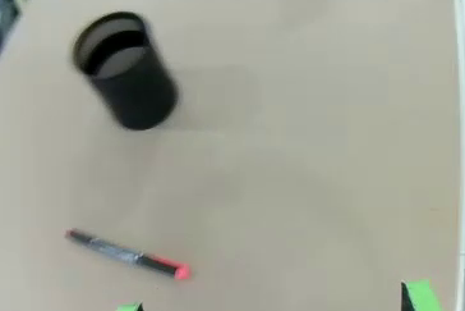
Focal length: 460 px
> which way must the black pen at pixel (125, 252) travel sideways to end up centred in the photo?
right
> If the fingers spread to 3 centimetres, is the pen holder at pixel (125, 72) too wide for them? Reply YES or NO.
YES
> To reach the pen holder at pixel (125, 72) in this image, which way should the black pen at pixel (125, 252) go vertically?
up
